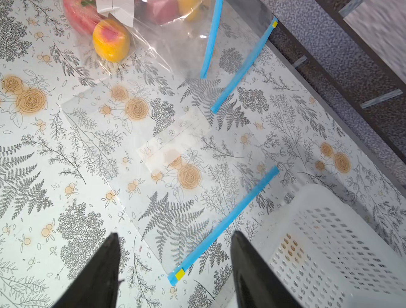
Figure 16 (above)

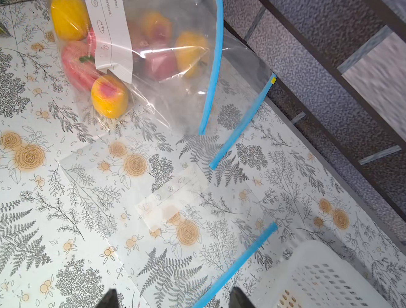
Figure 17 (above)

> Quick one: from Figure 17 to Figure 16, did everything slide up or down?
up
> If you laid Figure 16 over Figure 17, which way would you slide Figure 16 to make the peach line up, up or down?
down
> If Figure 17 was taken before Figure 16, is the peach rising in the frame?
yes
